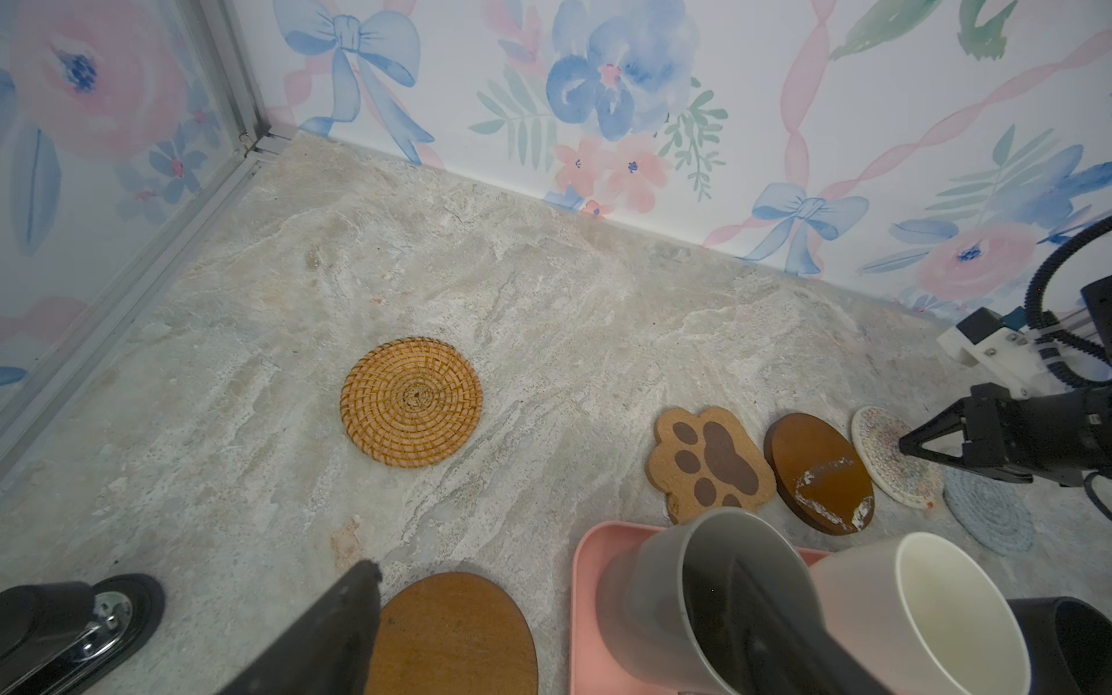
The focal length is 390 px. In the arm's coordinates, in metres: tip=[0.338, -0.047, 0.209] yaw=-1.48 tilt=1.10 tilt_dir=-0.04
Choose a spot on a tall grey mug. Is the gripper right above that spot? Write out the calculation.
Tall grey mug: pixel (662, 585)
Where the gripper would land: (473, 620)
Gap right in the picture: about 0.083 m
Gap up in the picture: about 0.010 m
Picture right, in the arm's axes = (cos(yaw), sin(yaw)) = (cos(-1.48), sin(-1.48)) = (0.091, -0.996)
Picture up, in the arm's axes = (-sin(yaw), cos(yaw)) = (0.996, 0.091)
Move = gap right * picture right + gap up * picture up = 0.083 * (0.091, -0.996) + 0.010 * (0.996, 0.091) = (0.018, -0.082) m
Goal = tip + move = (0.338, -0.047) + (0.018, -0.082) = (0.356, -0.129) m
Distance to move = sqrt(0.018^2 + (-0.082)^2) = 0.084 m
Lined up (within 0.02 m)? 0.084 >= 0.02, so no
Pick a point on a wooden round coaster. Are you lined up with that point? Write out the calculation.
Wooden round coaster: pixel (824, 486)
Where the gripper would land: (473, 620)
Gap right in the picture: about 0.305 m
Gap up in the picture: about 0.100 m
Picture right, in the arm's axes = (cos(yaw), sin(yaw)) = (cos(-1.48), sin(-1.48)) = (0.091, -0.996)
Picture up, in the arm's axes = (-sin(yaw), cos(yaw)) = (0.996, 0.091)
Move = gap right * picture right + gap up * picture up = 0.305 * (0.091, -0.996) + 0.100 * (0.996, 0.091) = (0.127, -0.295) m
Goal = tip + move = (0.338, -0.047) + (0.127, -0.295) = (0.465, -0.342) m
Distance to move = sqrt(0.127^2 + (-0.295)^2) = 0.321 m
Lined up (within 0.02 m)? 0.321 >= 0.02, so no
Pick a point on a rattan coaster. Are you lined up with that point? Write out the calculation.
Rattan coaster: pixel (411, 397)
Where the gripper would land: (473, 620)
Gap right in the picture: about -0.064 m
Gap up in the picture: about 0.138 m
Picture right, in the arm's axes = (cos(yaw), sin(yaw)) = (cos(-1.48), sin(-1.48)) = (0.091, -0.996)
Picture up, in the arm's axes = (-sin(yaw), cos(yaw)) = (0.996, 0.091)
Move = gap right * picture right + gap up * picture up = -0.064 * (0.091, -0.996) + 0.138 * (0.996, 0.091) = (0.132, 0.076) m
Goal = tip + move = (0.338, -0.047) + (0.132, 0.076) = (0.470, 0.029) m
Distance to move = sqrt(0.132^2 + 0.076^2) = 0.152 m
Lined up (within 0.02 m)? 0.152 >= 0.02, so no
